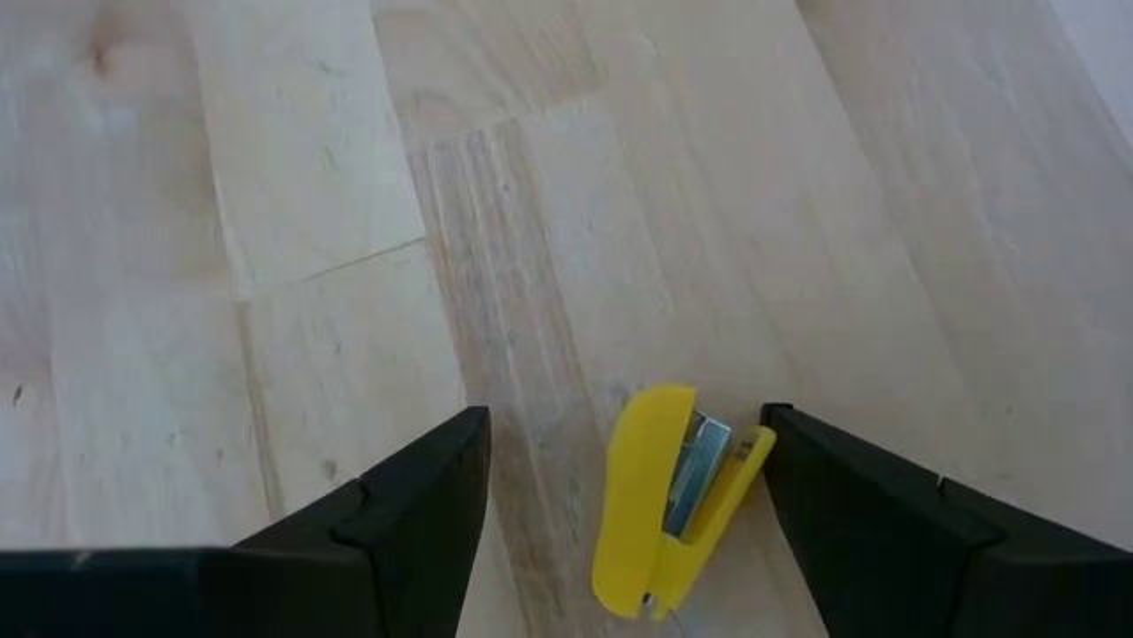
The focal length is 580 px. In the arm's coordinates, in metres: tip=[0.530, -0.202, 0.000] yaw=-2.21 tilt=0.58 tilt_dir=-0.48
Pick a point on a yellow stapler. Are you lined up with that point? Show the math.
Yellow stapler: at (682, 461)
Going straight down, the gripper lands at: (624, 425)
Offset right in the picture ~ 0.008 m
Offset up in the picture ~ -0.006 m
Picture right, in the arm's axes = (cos(yaw), sin(yaw)) = (cos(-2.21), sin(-2.21)) = (-0.597, -0.803)
Picture up, in the arm's axes = (-sin(yaw), cos(yaw)) = (0.803, -0.597)
Move = offset right * picture right + offset up * picture up = 0.008 * (-0.597, -0.803) + (-0.006) * (0.803, -0.597) = (-0.010, -0.003) m
Goal = tip + move = (0.530, -0.202) + (-0.010, -0.003) = (0.520, -0.205) m
Distance to move = sqrt((-0.010)**2 + (-0.003)**2) = 0.010 m
Lined up (within 0.02 m)? 0.010 < 0.02, so yes
